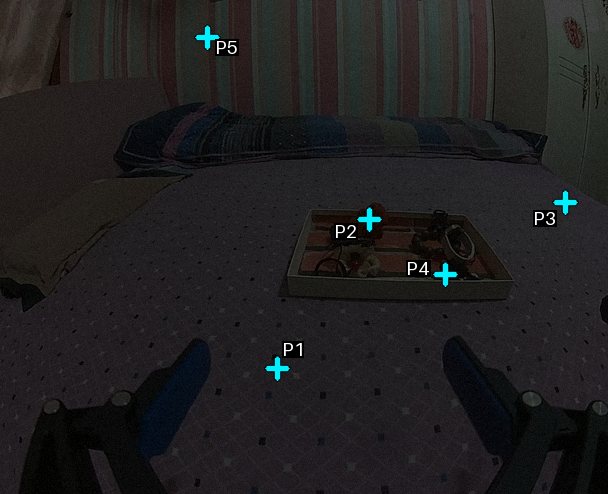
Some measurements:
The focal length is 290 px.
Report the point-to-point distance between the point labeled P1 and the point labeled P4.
That's roughly 0.283 metres.
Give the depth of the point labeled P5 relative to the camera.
It's about 1.436 metres away.
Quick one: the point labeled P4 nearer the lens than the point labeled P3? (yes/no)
Yes.
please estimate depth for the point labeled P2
Its depth is about 0.510 metres.
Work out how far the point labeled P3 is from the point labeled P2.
About 0.811 metres apart.
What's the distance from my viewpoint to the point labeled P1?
Somewhere near 0.286 metres.
